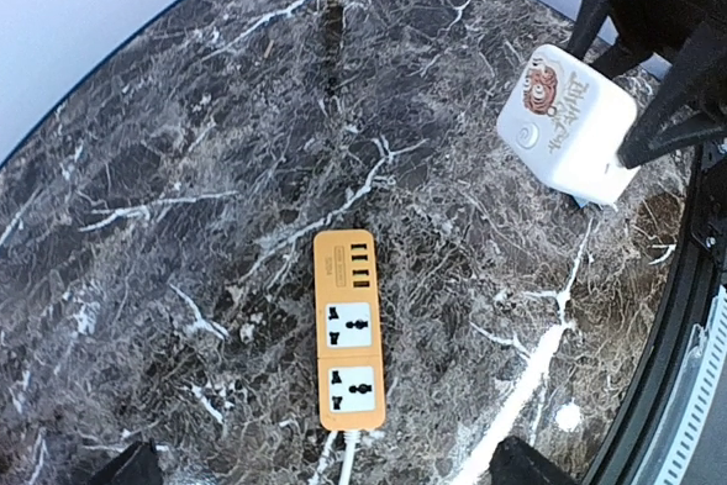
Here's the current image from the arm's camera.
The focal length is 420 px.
Sweeping your eyes across this photo in one direction, from which side, right or left, should you start so that the orange power strip is seen before the plug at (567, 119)? left
One person says the orange power strip is left of the plug in the camera view; another says right. Which word did the correct person use: right or left? left
Rebuilding this photo as paper cutout layers, should the orange power strip be placed in front of the plug? no
A laser rangefinder at the camera fires one pulse that strikes both the plug and the orange power strip. Does the reflection off the plug come back later? no
